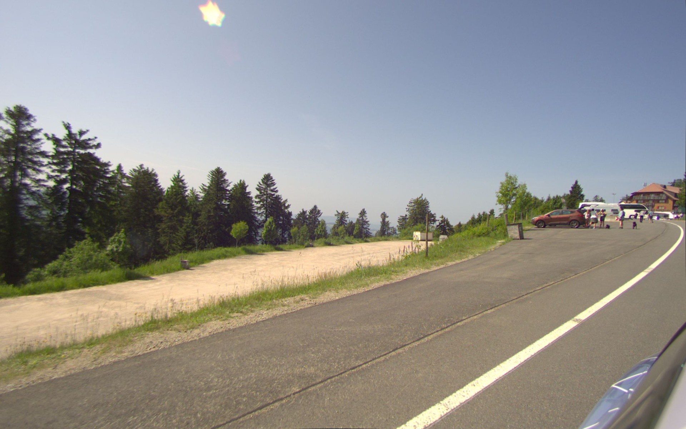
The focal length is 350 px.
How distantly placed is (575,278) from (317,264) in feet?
132

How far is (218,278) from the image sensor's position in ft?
114

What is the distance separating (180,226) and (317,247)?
26532 mm

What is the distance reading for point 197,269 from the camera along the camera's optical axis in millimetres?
39517

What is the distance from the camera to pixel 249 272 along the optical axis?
38.7m

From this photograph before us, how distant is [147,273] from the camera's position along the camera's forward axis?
35.5 metres

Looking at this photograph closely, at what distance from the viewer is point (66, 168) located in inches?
1920

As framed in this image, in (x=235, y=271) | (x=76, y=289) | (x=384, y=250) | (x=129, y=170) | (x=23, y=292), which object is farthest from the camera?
(x=129, y=170)

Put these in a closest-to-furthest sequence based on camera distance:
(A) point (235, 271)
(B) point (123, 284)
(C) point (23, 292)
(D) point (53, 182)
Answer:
(C) point (23, 292)
(B) point (123, 284)
(A) point (235, 271)
(D) point (53, 182)

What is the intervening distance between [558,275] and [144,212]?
81021mm

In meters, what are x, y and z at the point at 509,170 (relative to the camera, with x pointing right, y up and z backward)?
(14.52, 3.29, -30.12)

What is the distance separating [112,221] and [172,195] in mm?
13118

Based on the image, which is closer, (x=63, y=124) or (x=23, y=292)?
(x=23, y=292)

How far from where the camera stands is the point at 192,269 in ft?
128

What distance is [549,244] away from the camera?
16.1m

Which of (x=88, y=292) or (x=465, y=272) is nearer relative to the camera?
(x=465, y=272)

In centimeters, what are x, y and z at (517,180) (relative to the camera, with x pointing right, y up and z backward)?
(1514, 249, -3003)

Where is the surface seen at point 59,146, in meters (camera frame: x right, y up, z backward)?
(-37.23, 8.19, -47.41)

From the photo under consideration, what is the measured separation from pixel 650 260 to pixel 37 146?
66333mm

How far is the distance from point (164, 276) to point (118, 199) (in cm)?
4626

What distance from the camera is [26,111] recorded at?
47.3 meters

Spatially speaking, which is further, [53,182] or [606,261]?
[53,182]

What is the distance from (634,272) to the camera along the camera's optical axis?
336 inches
